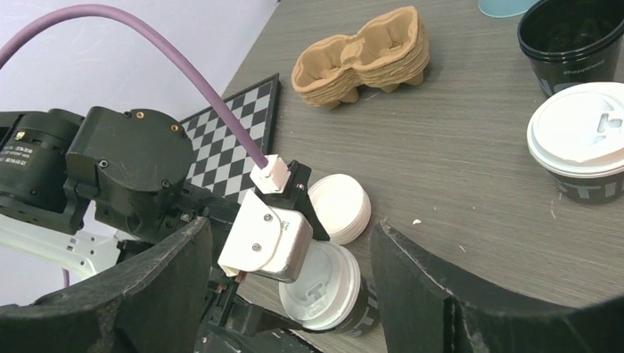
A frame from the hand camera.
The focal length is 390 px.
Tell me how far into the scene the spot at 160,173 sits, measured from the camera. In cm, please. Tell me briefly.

Maybe 22.3cm.

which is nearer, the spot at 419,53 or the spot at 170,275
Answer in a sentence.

The spot at 170,275 is closest.

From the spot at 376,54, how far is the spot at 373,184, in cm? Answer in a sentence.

They're about 20.6cm apart.

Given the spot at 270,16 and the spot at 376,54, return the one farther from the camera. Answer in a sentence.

The spot at 270,16 is more distant.

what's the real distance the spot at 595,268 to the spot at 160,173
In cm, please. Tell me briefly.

Best guess: 38.5cm.

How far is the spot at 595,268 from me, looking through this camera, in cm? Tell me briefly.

About 35.9cm from the camera.

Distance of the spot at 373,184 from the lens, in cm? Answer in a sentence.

I'd estimate 54.4cm.

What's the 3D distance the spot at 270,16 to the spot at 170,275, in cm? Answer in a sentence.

It comes to 108.4cm.

